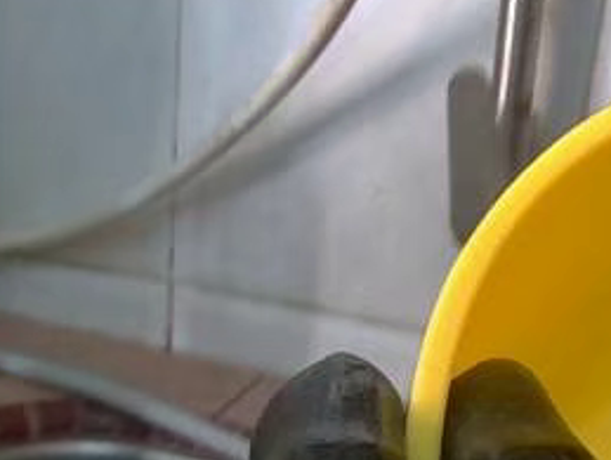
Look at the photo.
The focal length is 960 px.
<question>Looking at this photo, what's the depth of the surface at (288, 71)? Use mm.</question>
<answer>about 407 mm</answer>
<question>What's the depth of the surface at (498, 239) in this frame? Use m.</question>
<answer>about 0.092 m</answer>
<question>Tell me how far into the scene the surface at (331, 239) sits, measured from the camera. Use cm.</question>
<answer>about 45.6 cm</answer>
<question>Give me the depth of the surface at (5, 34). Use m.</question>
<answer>about 0.493 m</answer>
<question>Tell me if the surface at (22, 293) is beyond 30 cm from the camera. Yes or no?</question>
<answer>yes</answer>
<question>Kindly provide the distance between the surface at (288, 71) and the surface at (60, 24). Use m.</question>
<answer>about 0.140 m</answer>
